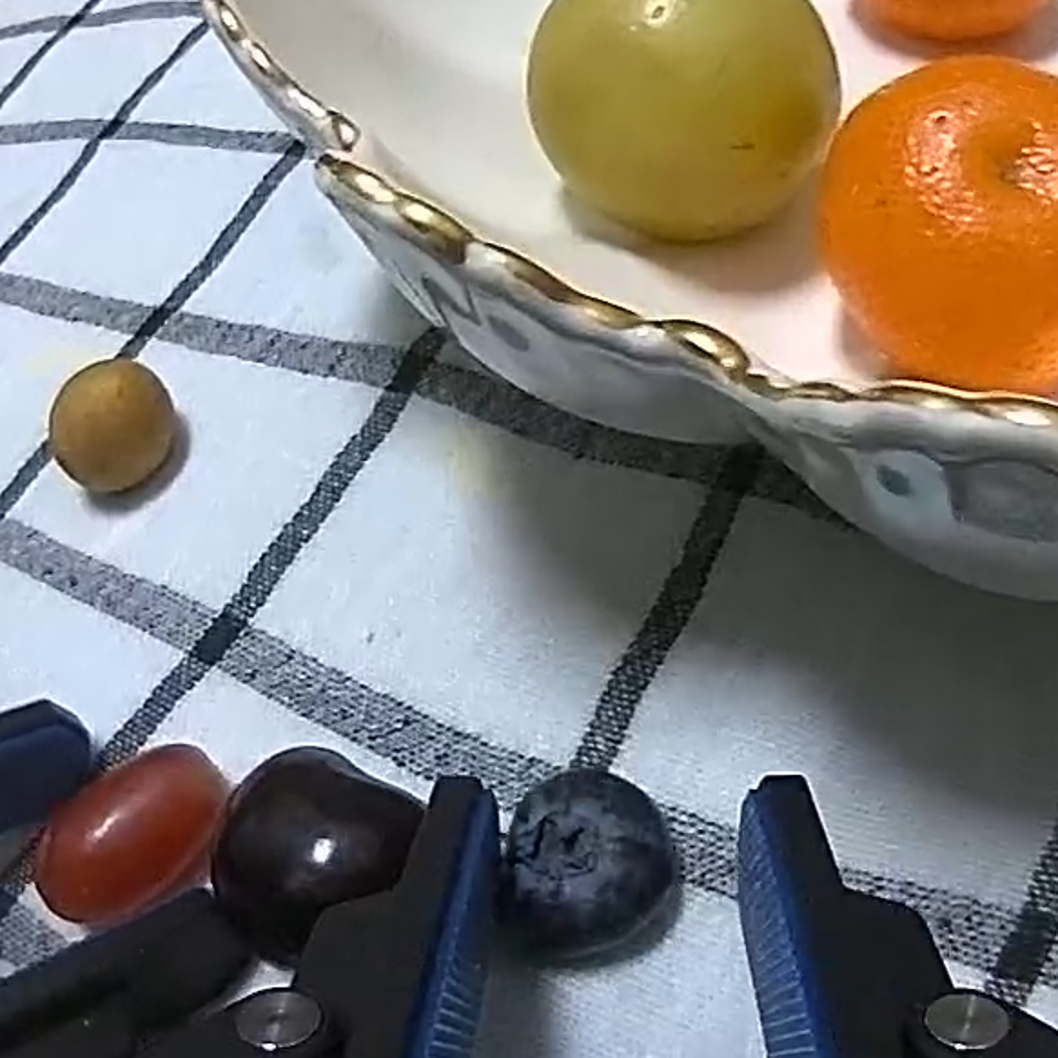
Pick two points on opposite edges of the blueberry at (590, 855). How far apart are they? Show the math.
Actual size ≈ 2.2 cm
Edges: (590, 768), (590, 959)
Size in the image = 959 - 768 = 191 px
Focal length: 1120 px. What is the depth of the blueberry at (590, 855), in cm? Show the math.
Distance = focal length × actual size / size in the image = 1120 × 2.2 / 191 = 12.9 cm
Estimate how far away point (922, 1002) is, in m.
0.081
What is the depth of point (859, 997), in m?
0.082
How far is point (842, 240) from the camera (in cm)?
14.2
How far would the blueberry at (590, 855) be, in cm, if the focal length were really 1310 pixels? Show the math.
Distance = focal length × actual size / size in the image = 1310 × 2.2 / 191 = 15.1 cm
